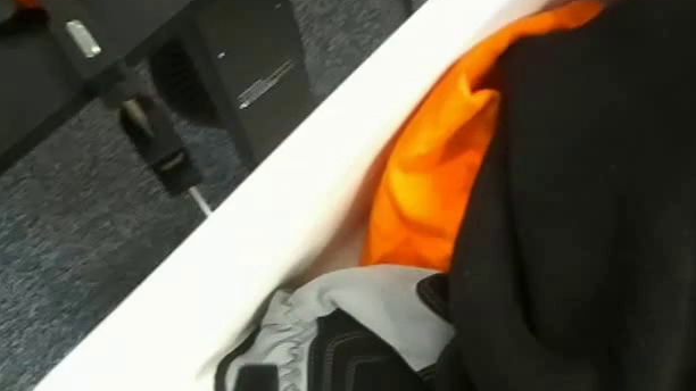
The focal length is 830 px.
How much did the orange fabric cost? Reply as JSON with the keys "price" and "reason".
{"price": null, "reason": "The photo doesn't show what the orange fabric cost."}
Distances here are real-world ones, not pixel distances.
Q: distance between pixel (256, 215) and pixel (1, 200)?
roughly 39 inches
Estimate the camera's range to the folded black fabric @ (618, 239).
roughly 14 inches
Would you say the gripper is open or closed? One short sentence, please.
The gripper's jaws can't be clearly seen, so I can't say whether it is open or closed.
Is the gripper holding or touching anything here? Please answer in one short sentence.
I can't tell, because no gripper fingers are clearly visible in the photo.
